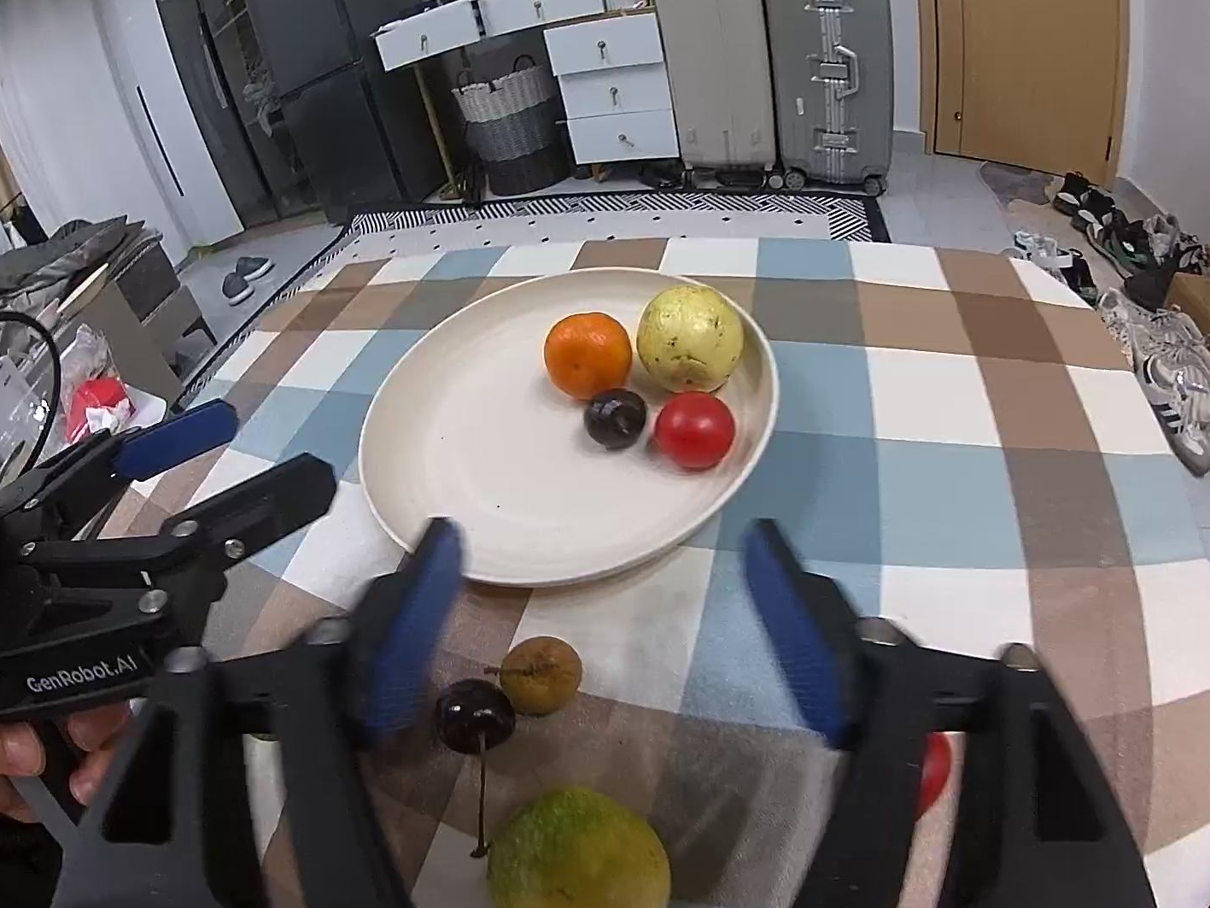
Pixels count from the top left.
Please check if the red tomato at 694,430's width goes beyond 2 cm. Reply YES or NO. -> YES
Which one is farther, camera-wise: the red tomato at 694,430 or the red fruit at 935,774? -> the red tomato
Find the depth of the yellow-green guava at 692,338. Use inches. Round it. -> approximately 10 in
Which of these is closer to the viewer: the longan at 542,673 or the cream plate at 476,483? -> the longan
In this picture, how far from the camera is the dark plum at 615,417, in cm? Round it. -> approximately 24 cm
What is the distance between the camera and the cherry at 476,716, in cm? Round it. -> approximately 16 cm
